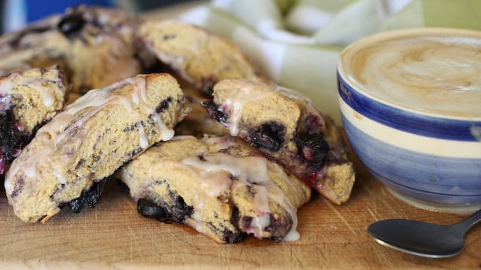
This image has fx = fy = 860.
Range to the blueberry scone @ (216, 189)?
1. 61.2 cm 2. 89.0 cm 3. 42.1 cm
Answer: 3. 42.1 cm
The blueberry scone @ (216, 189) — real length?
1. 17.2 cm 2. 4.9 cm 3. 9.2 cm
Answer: 3. 9.2 cm
